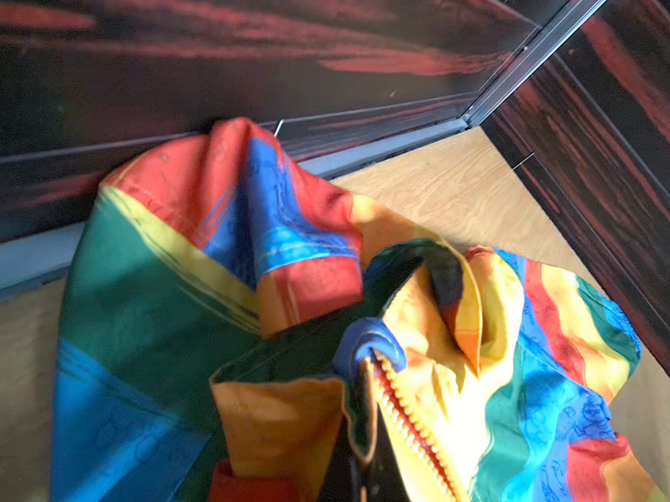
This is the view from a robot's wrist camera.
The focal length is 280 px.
the spot at (x=505, y=187) depth from viewpoint (centimeters) = 48
lens-to-spot at (x=259, y=111) distance (centimeters) = 17
foreground pick, the spot at (x=518, y=234) vs the spot at (x=116, y=60) = spot at (x=116, y=60)
est. distance the spot at (x=358, y=471) to the spot at (x=518, y=234) (centimeters) = 46
proximity winner the spot at (x=423, y=46) vs the spot at (x=263, y=244) = spot at (x=263, y=244)
dist the spot at (x=259, y=111) to the spot at (x=423, y=46) (centimeters) = 16
estimated depth of the spot at (x=358, y=471) (centimeters) = 7
